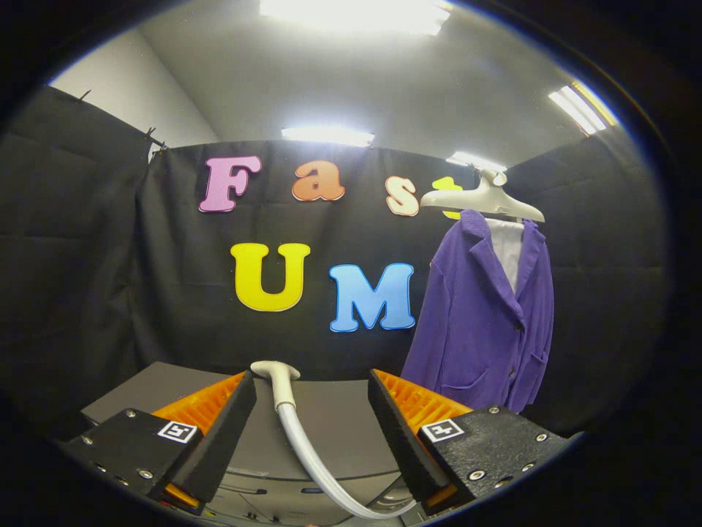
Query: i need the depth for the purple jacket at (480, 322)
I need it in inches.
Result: 16.2 in
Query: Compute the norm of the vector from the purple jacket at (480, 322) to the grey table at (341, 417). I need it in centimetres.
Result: 32.6 cm
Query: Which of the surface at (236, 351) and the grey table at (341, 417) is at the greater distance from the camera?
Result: The surface at (236, 351)
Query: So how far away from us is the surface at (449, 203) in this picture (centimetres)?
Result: 47.4 cm
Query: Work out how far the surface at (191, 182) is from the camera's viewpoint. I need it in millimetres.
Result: 806 mm
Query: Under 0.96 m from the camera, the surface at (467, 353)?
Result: Yep
